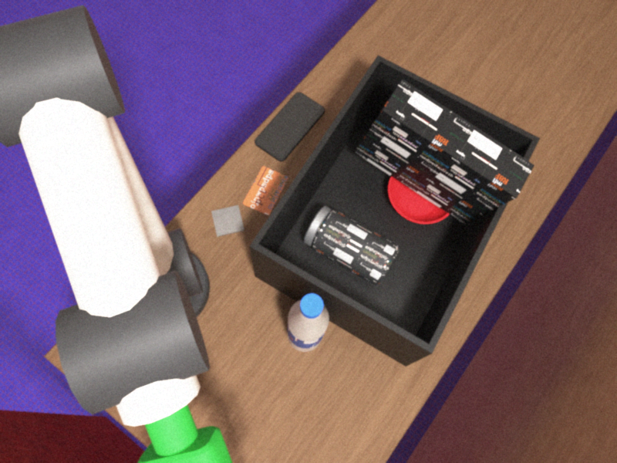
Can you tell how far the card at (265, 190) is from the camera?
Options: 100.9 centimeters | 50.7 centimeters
100.9 centimeters
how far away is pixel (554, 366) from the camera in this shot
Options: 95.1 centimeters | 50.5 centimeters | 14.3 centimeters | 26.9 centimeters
95.1 centimeters
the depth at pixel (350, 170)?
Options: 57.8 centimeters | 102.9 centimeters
102.9 centimeters
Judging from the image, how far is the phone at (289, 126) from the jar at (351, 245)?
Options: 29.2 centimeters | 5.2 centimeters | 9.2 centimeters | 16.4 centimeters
29.2 centimeters
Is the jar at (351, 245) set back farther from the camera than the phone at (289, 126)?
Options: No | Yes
No
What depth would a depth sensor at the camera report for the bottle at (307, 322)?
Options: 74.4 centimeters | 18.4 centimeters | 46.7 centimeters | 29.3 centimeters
74.4 centimeters
